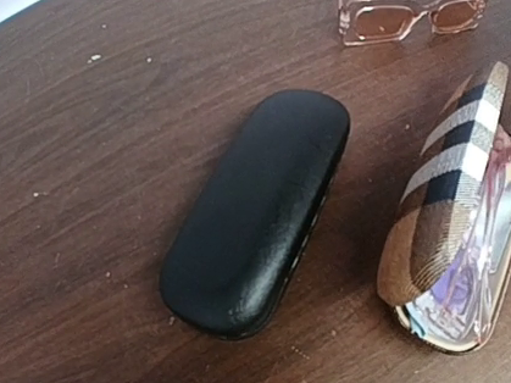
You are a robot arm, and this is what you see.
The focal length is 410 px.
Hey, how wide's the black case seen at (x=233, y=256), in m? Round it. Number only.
0.06
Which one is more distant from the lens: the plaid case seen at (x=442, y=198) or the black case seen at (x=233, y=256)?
black case
